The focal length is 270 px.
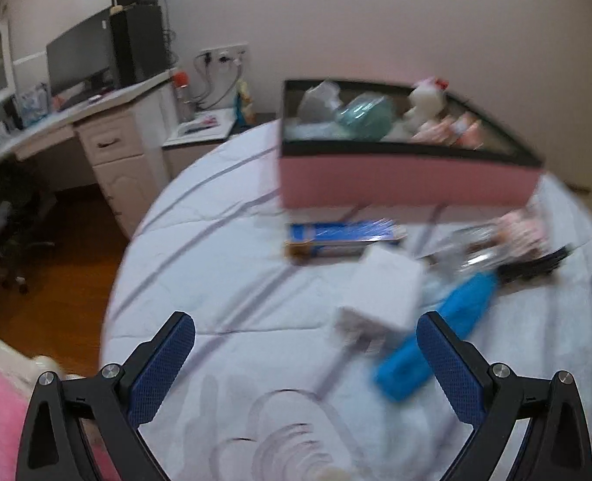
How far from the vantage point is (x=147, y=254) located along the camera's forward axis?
0.177 m

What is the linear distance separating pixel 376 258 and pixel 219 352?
0.328ft

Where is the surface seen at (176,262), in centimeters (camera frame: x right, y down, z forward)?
(-8.2, 1.5, 17.1)

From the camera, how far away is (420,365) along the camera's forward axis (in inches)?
4.26

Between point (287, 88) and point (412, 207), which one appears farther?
point (287, 88)

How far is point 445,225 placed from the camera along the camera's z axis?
0.632 ft

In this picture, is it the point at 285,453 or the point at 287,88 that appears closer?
the point at 285,453

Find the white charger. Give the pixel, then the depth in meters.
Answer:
[386,294], 0.130 meters

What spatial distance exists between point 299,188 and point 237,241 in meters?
0.061

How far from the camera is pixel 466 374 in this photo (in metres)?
0.063

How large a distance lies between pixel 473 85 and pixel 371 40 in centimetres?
67.8

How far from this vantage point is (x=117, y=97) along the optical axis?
678 mm

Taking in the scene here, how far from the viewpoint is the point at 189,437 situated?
9.3 cm

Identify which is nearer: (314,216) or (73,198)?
(314,216)

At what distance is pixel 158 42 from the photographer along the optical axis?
0.846 m

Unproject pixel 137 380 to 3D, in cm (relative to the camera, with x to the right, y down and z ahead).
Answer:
(-4.9, 4.3, 6.3)

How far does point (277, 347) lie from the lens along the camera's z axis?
0.424 ft

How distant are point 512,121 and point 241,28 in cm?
174.2
